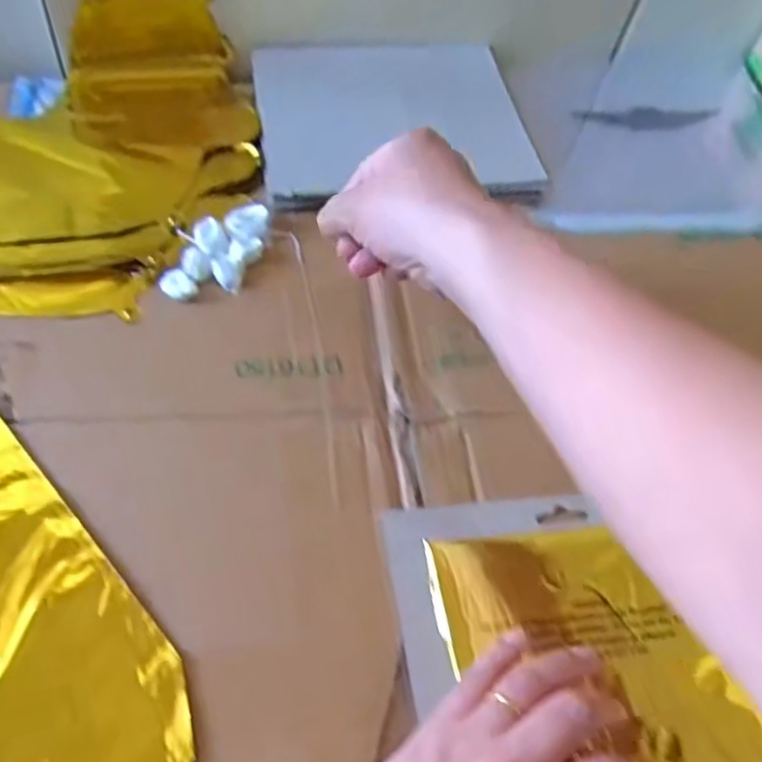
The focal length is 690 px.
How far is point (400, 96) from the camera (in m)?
0.508
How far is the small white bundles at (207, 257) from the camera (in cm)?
44.9
